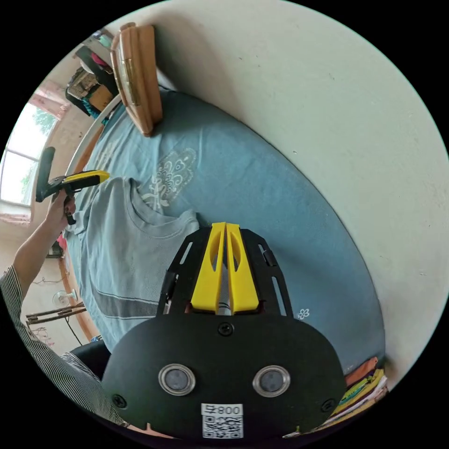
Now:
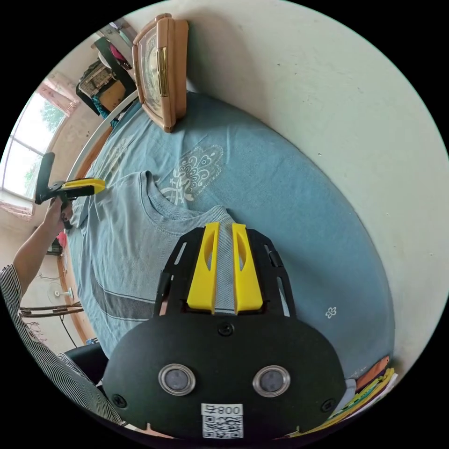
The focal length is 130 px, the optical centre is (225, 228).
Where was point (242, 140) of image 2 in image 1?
[214, 141]
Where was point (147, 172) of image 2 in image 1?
[130, 179]
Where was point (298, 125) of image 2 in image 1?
[269, 121]
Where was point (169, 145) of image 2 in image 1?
[148, 150]
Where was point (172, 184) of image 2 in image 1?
[151, 189]
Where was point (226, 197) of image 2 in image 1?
[196, 202]
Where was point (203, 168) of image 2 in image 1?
[177, 173]
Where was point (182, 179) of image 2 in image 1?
[158, 185]
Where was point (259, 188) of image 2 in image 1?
[227, 192]
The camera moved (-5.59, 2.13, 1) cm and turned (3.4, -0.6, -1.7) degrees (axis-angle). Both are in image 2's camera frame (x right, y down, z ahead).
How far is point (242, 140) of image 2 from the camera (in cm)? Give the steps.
Same point in image 1: (214, 141)
Lens distortion: too large to triangulate
Estimated depth ≈ 25.6 cm
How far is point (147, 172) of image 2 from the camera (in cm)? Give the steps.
Same point in image 1: (130, 179)
Lens distortion: too large to triangulate
Estimated depth ≈ 30.3 cm
